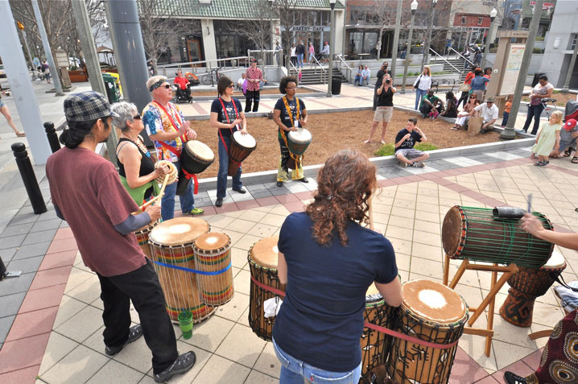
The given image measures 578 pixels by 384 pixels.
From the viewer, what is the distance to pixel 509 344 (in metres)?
2.81

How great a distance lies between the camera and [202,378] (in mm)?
2451

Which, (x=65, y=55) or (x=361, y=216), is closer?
(x=361, y=216)

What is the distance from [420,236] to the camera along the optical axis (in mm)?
4430

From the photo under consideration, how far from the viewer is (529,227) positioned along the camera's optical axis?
85.8 inches

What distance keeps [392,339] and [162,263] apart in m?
1.80

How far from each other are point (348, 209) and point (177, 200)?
174 inches

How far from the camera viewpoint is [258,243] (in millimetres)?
2521

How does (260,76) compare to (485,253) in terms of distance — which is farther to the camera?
(260,76)

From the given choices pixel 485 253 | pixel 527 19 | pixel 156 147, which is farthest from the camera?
pixel 527 19

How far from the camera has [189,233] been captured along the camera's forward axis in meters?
2.65

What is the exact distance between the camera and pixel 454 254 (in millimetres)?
2441

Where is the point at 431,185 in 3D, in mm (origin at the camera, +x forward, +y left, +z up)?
(6141, -2702, 122)

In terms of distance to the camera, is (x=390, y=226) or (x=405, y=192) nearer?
(x=390, y=226)

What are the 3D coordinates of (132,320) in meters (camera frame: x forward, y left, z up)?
(3.03, 1.46, -1.20)

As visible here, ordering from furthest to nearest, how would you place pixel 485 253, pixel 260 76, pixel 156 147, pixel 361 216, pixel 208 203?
pixel 260 76, pixel 208 203, pixel 156 147, pixel 485 253, pixel 361 216

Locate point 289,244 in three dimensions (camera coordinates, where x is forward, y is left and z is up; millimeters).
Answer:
(1498, -2, -241)

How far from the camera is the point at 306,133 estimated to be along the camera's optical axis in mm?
5539

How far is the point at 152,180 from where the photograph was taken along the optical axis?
312cm

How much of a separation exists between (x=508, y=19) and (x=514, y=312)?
39908 mm

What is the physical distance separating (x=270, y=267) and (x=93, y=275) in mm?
2442

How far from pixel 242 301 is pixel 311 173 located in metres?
3.72

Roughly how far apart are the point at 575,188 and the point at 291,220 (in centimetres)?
697
